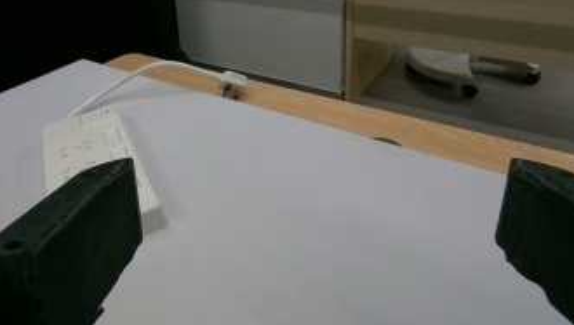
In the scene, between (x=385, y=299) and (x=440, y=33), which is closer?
(x=385, y=299)

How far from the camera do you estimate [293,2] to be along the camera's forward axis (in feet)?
5.045

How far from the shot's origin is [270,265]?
0.953 ft

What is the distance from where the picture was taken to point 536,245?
8.1 cm

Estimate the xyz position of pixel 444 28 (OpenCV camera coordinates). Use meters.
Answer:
(0.559, -0.477, 1.325)

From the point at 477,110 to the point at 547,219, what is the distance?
5.728ft

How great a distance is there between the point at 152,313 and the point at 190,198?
0.115 metres

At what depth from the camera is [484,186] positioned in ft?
1.132

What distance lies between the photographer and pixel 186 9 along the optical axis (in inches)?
72.49

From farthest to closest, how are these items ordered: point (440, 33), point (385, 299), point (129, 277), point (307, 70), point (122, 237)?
point (307, 70), point (440, 33), point (129, 277), point (385, 299), point (122, 237)

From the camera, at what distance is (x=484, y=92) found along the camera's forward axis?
1.741 meters

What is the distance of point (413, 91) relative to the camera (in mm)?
1798

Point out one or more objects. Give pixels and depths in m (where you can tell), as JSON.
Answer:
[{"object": "power strip", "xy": [93, 150], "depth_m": 0.385}, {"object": "plug", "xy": [230, 82], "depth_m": 0.529}, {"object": "cable", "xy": [171, 65]}, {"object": "white cabinet", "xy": [258, 16], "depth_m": 1.658}]

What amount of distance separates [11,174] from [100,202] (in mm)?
418

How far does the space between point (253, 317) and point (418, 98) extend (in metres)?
1.656

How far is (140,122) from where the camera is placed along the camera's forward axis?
474mm

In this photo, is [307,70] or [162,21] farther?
[307,70]

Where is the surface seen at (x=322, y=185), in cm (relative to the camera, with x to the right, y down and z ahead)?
(3.4, 2.1, 36.0)
